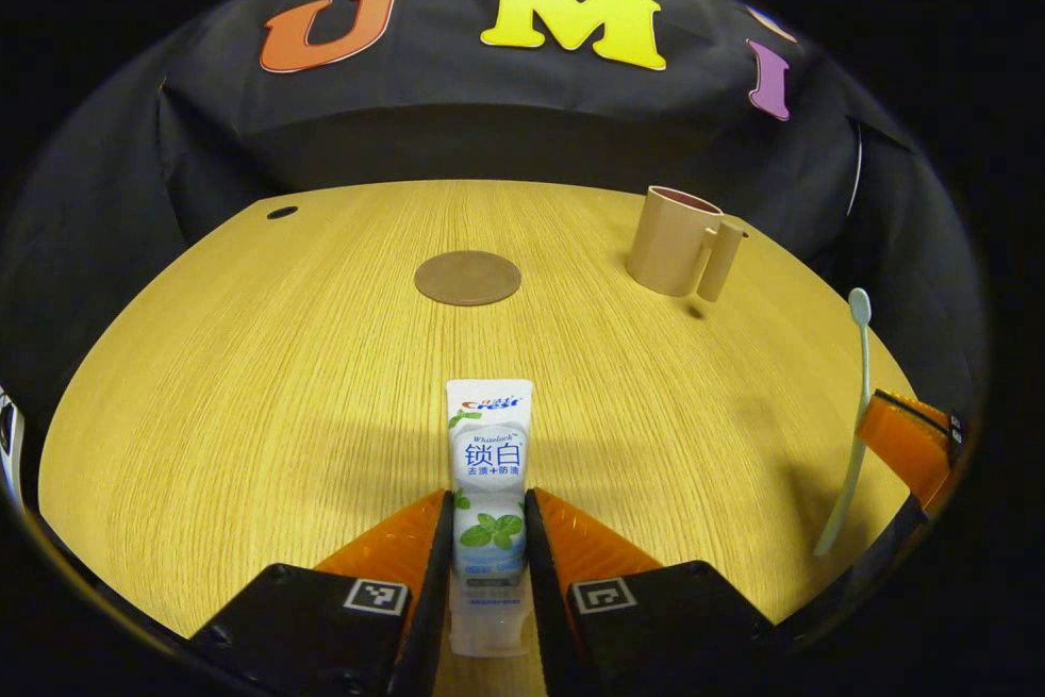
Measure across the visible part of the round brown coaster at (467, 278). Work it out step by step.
Actual span ≈ 9.3 cm
Edges: (414, 278), (520, 278)
Span in the image = 520 - 414 = 106 px
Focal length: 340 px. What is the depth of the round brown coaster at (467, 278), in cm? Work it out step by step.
Distance = focal length * actual span / span in the image = 340 * 9.3 / 106 = 29.8 cm
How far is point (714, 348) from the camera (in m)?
0.23
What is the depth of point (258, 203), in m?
0.47
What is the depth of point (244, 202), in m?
0.47
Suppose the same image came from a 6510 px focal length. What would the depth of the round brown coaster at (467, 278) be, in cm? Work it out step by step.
Distance = focal length * actual span / span in the image = 6510 * 9.3 / 106 = 571.2 cm
